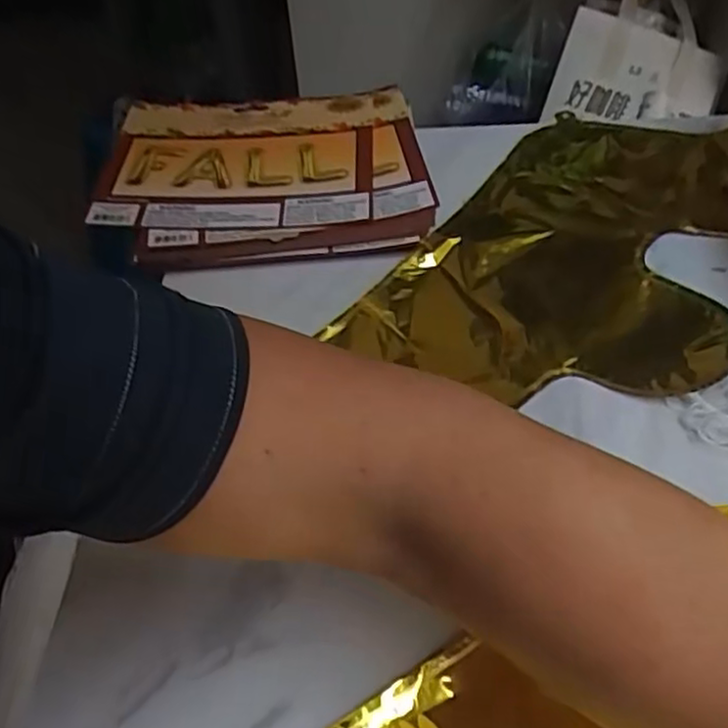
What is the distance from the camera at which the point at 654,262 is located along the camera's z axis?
438mm

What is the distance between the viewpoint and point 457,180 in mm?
557

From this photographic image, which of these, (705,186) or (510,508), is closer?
(510,508)

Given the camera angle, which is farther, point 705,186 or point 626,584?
point 705,186

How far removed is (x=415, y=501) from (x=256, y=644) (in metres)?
0.134

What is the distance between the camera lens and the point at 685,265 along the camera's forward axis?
425mm

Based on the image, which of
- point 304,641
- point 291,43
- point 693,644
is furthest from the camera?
point 291,43

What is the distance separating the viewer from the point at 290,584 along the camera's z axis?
30.5 cm

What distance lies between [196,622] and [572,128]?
0.430 meters

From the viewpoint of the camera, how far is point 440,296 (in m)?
0.418

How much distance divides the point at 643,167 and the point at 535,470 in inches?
14.93

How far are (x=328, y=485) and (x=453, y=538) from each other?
0.130 feet

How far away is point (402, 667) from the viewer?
27.9 cm

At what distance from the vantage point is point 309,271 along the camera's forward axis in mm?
447

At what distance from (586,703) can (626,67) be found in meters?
0.847

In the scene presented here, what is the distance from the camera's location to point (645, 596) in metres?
0.181

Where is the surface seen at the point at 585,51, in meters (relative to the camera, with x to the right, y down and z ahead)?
(0.268, -0.378, 0.845)

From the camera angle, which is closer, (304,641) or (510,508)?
(510,508)

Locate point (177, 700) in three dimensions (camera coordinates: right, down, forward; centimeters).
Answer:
(-7.7, 13.9, 27.9)

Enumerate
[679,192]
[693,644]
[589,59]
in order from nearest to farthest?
[693,644], [679,192], [589,59]

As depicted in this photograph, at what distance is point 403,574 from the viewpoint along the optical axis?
22.1 cm

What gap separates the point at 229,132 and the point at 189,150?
0.119ft

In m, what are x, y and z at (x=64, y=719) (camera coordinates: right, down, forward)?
(-0.123, 0.146, 0.276)
